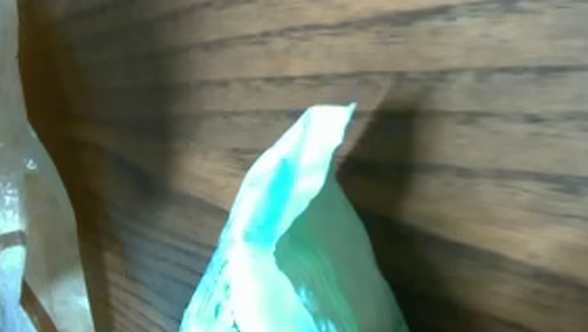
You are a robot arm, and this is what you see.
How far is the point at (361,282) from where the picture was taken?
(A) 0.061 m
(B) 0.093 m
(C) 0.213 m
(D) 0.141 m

(B) 0.093 m

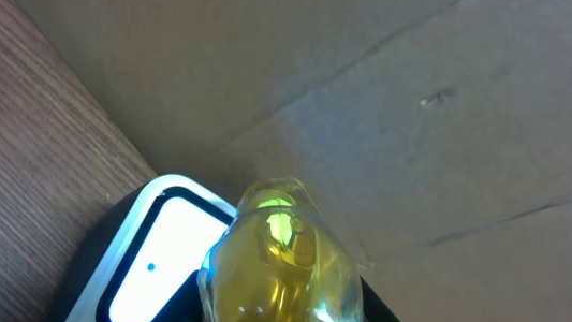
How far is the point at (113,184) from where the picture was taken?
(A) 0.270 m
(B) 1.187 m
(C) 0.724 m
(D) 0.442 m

(A) 0.270 m

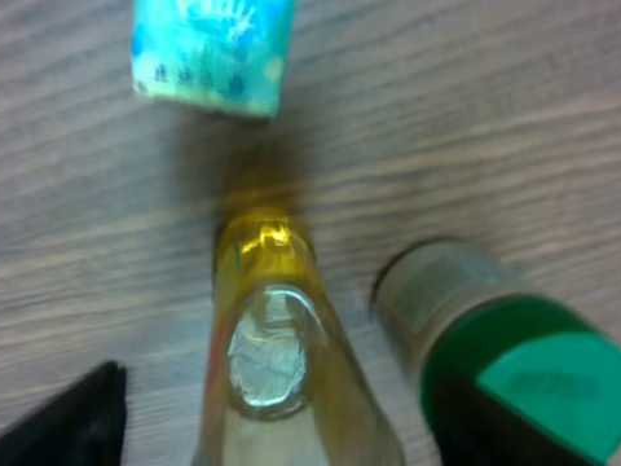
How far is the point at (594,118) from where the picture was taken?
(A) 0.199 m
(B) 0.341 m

(A) 0.199 m

